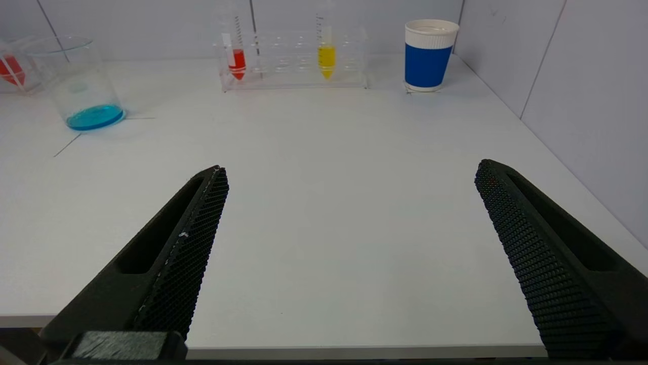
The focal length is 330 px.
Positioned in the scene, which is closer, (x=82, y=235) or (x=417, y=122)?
(x=82, y=235)

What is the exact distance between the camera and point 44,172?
14.89 inches

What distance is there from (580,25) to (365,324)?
36.1cm

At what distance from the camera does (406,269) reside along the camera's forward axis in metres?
0.263

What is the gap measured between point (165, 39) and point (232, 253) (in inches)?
22.39

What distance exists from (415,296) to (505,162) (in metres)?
0.215

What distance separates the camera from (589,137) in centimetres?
32.6

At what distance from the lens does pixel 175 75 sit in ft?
1.995

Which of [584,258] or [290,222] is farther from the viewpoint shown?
[290,222]

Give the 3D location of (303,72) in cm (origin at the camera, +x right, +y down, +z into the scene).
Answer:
(-3.9, -19.3, 55.8)

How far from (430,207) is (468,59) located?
416 millimetres

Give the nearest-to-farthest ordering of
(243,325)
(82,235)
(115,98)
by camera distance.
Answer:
1. (243,325)
2. (82,235)
3. (115,98)

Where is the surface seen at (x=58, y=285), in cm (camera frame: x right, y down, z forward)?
(-21.2, 7.8, 25.8)

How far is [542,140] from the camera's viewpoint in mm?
398

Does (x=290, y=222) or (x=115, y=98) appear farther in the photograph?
(x=115, y=98)

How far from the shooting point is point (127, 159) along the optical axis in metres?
0.395

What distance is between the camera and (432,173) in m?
0.359

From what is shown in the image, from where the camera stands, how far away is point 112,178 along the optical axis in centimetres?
36.5

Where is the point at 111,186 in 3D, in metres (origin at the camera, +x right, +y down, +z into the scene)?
(-0.234, -0.001, 0.355)

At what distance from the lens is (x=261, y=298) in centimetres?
24.5

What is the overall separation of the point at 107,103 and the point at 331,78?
329 mm

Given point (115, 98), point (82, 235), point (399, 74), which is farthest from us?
point (399, 74)

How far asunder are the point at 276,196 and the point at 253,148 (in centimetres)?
9.9
